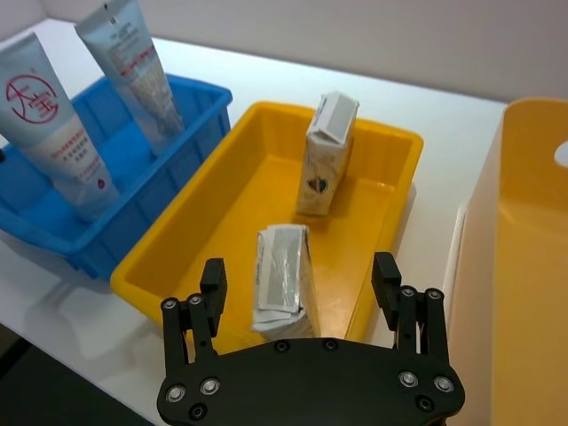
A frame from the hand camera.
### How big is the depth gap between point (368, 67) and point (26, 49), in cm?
24.4 cm

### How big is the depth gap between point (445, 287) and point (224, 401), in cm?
19.8 cm

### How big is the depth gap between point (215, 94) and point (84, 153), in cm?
7.1 cm

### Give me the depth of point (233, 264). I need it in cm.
32.6 cm

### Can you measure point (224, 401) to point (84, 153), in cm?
29.2 cm

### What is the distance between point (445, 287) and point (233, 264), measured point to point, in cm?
18.9 cm

